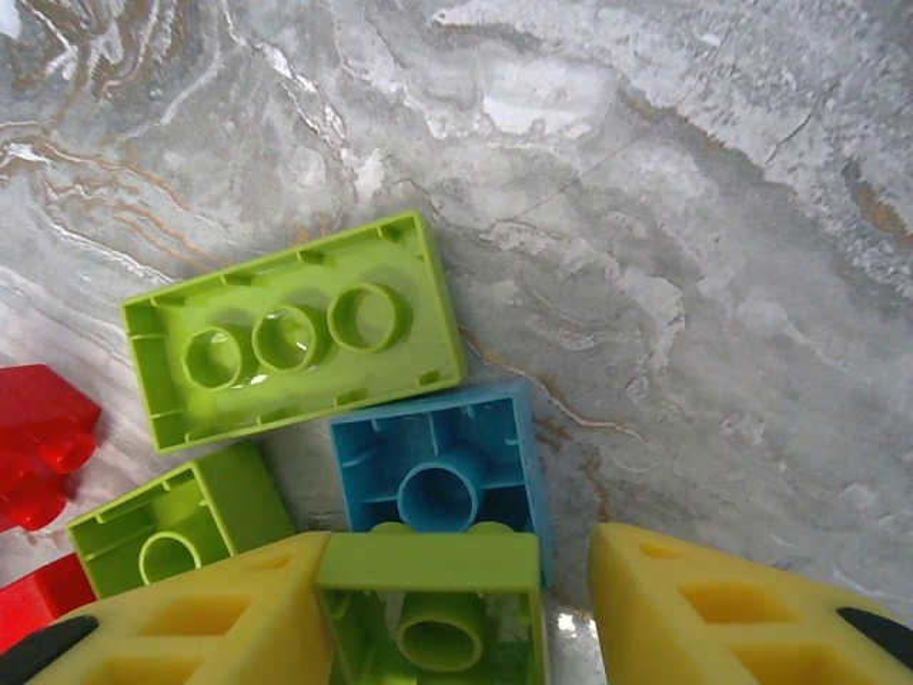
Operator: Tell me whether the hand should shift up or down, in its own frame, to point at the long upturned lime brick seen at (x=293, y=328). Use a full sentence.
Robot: To aim directly at the long upturned lime brick seen at (x=293, y=328), the end effector must shift, in its own frame, up.
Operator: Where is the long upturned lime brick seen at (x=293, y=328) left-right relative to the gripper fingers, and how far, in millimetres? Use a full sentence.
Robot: The side-to-side move that centers the gripper on the long upturned lime brick seen at (x=293, y=328) is 34 millimetres left.
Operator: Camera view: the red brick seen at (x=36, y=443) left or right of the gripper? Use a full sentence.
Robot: Relative to the end effector, the red brick seen at (x=36, y=443) falls on the left.
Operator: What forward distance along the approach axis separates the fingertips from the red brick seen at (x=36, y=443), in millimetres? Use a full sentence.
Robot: Depth-wise, along the approach, the red brick seen at (x=36, y=443) lies in front of the fingers by 23 millimetres.
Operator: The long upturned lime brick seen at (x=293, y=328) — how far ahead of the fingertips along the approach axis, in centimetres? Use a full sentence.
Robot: The forward distance from the fingertips along the approach axis to the long upturned lime brick seen at (x=293, y=328) is 3.3 centimetres.
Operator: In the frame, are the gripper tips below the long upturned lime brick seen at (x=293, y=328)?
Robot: Yes.
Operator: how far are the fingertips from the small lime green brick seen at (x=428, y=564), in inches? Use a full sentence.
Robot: Right now, the small lime green brick seen at (x=428, y=564) is 0.4 inches from the gripper tips.
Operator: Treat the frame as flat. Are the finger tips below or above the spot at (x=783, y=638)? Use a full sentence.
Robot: The finger tips appear above the spot at (x=783, y=638) in the frame.
